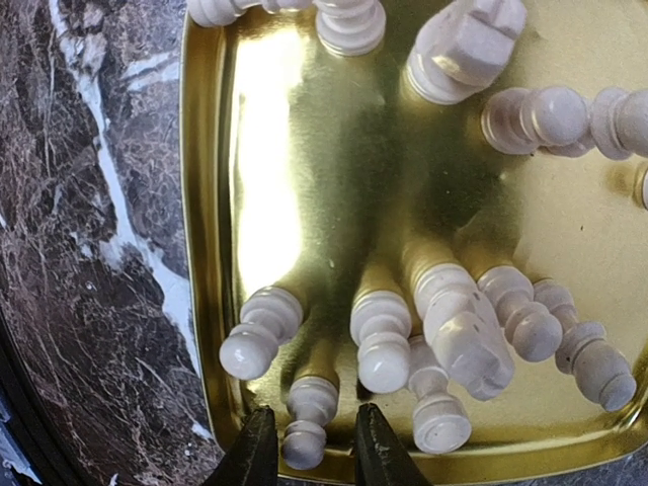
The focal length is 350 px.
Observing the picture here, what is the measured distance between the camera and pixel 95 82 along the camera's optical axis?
0.086 metres

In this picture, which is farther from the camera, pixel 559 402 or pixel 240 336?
pixel 559 402

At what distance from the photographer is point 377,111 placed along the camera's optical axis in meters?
0.077

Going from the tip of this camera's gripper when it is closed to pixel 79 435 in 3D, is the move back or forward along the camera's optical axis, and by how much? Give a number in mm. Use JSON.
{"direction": "forward", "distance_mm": 39}

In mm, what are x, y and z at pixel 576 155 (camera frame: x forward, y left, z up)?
(65, -63, 21)

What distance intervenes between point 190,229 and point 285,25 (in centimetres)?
5.5

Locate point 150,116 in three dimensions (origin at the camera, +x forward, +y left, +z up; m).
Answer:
(0.087, 0.047, 0.036)

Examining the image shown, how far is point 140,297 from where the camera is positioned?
10.3cm

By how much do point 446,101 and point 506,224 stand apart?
0.035m

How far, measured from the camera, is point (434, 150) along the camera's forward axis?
78mm

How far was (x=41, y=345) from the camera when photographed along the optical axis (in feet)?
0.390

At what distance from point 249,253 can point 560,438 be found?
0.437 ft

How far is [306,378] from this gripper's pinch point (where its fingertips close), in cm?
1.3

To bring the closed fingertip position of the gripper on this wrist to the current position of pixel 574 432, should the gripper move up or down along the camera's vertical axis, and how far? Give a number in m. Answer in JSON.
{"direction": "down", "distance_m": 0.022}

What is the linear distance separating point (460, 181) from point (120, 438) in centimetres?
17.1

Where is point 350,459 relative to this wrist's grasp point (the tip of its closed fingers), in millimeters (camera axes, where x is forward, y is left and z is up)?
(7, -12, -20)

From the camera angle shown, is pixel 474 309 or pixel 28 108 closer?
pixel 474 309

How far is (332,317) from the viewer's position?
9.3 cm

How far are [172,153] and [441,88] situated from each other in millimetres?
71

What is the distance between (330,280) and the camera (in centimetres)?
9.0

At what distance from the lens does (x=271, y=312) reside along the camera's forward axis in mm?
84

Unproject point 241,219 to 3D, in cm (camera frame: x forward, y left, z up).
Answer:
(8.8, 1.9, 0.6)

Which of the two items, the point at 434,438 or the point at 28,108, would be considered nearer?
the point at 434,438

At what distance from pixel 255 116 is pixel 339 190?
28mm

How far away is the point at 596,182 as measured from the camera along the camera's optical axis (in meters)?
0.073
